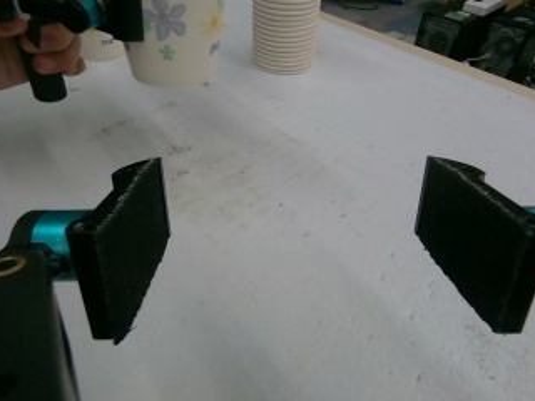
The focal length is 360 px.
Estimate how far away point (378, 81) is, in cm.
39.8
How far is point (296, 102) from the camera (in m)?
0.364
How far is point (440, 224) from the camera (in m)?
0.098
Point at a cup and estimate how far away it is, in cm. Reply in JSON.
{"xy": [174, 57], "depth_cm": 20.2}
